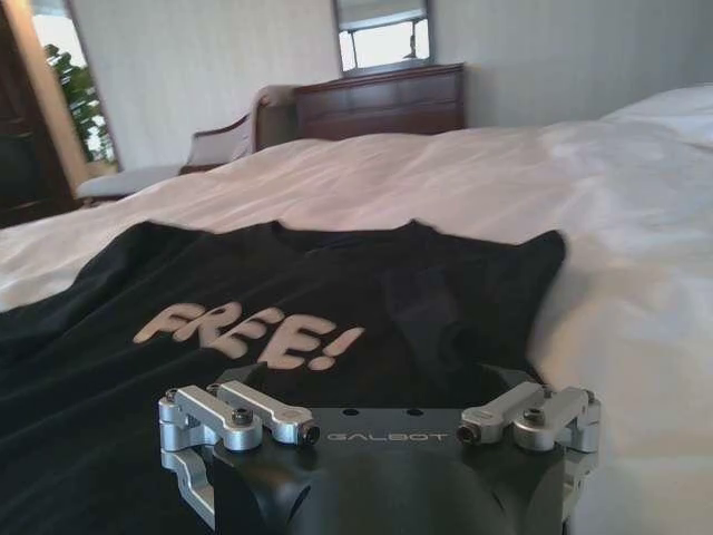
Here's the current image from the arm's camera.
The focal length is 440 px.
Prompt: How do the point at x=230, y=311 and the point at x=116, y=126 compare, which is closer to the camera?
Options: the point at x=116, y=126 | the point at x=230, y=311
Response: the point at x=230, y=311

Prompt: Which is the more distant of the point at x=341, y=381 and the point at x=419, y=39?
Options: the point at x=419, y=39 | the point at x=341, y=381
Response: the point at x=419, y=39

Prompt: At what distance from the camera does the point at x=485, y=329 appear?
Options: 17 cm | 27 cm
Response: 27 cm

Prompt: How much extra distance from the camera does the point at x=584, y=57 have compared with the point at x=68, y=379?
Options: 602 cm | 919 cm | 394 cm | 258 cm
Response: 258 cm

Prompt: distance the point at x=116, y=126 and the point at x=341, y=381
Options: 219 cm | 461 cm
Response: 461 cm

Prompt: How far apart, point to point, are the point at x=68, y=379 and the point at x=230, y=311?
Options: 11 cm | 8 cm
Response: 11 cm

